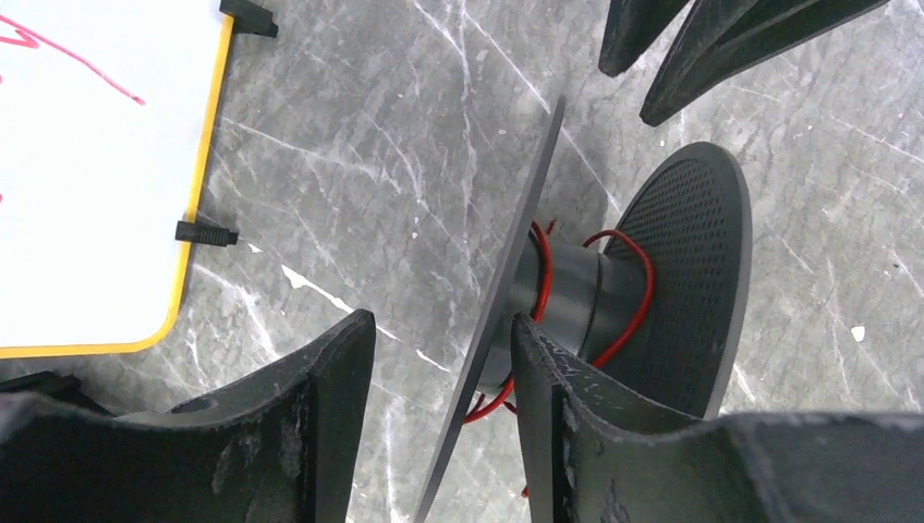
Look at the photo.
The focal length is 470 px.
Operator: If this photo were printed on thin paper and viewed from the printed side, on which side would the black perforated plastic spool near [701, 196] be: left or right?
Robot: Right.
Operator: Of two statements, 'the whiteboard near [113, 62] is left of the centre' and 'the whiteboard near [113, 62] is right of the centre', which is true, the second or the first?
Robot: The first.
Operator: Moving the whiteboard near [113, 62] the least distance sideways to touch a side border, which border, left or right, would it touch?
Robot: Left.
